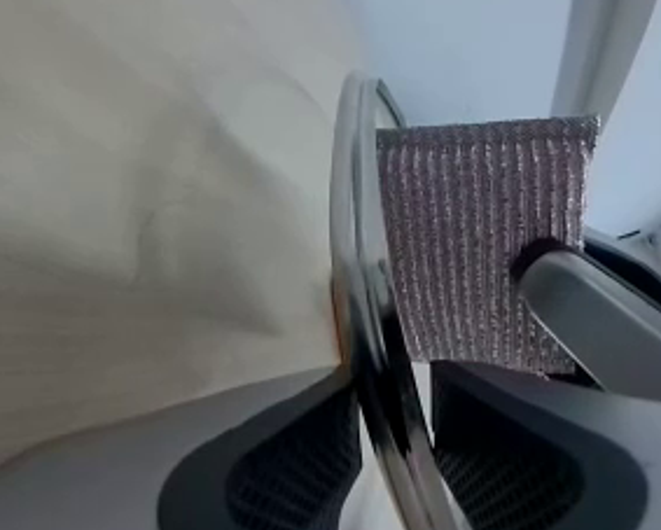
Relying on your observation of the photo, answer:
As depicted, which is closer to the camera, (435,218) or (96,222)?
(96,222)

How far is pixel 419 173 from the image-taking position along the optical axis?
11.7 cm

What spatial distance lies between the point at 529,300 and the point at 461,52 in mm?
1000

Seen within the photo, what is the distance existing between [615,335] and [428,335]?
2.97 inches

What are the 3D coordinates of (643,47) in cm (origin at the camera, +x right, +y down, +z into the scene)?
(85.1, -57.3, 60.5)

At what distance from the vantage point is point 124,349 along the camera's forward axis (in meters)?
0.10

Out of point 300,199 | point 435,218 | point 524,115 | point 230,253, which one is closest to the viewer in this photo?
point 435,218

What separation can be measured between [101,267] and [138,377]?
3.3cm

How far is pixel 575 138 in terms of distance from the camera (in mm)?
89

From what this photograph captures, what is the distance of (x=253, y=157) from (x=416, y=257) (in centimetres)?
11.1

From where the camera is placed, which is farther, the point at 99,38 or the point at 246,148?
the point at 246,148

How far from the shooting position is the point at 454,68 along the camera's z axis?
0.90 metres

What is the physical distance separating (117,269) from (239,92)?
12.8 centimetres

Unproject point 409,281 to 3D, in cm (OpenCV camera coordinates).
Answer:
(3.1, 0.7, 14.0)

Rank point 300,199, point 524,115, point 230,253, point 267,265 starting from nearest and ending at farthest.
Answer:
point 230,253 < point 267,265 < point 300,199 < point 524,115

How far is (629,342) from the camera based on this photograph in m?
0.09

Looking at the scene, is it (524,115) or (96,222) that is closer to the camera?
(96,222)

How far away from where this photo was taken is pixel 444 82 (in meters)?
0.96

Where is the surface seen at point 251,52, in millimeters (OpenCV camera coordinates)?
(-56, -134, 203)

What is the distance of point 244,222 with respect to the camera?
17.3 centimetres

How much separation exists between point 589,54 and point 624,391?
49.33 inches

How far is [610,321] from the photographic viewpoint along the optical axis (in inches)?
3.78

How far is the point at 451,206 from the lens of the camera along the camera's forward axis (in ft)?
0.38
